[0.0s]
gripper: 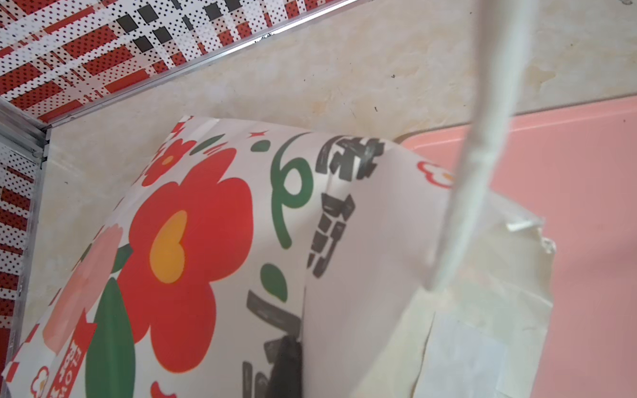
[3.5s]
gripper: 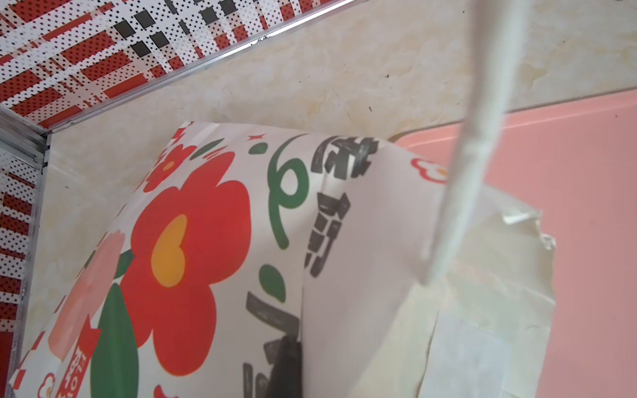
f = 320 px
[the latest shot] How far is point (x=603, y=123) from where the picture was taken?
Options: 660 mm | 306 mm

306 mm

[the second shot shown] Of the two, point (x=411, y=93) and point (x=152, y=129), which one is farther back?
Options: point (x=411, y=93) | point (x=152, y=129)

point (x=152, y=129)

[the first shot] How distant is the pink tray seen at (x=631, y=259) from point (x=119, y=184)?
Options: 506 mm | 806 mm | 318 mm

506 mm

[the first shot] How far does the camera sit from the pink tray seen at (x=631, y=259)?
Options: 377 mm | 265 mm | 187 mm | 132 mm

265 mm

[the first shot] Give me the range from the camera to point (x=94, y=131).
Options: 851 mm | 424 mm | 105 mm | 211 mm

424 mm

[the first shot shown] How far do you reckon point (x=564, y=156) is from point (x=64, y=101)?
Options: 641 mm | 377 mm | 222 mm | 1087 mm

641 mm

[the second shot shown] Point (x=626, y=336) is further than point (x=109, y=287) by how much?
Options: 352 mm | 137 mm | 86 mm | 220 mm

86 mm

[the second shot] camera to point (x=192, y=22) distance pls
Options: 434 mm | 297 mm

434 mm

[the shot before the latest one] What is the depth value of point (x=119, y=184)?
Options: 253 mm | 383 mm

383 mm

